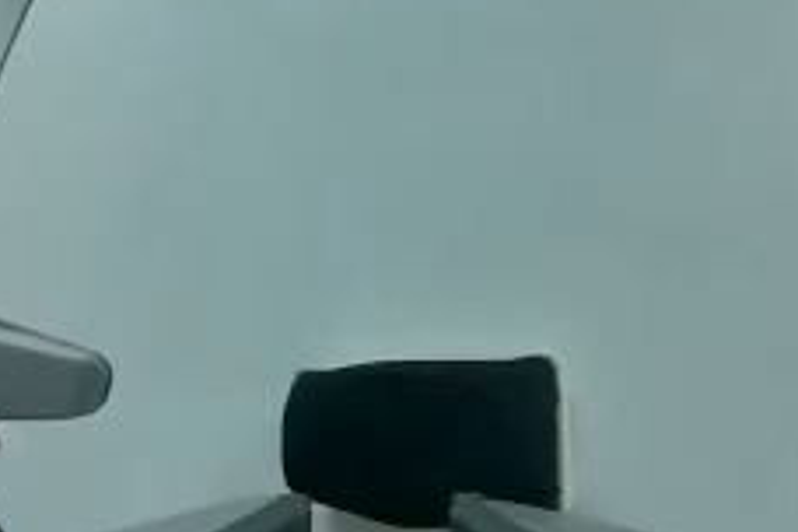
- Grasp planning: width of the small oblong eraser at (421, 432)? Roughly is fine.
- 5 centimeters
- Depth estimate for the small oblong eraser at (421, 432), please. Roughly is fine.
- 16 centimeters
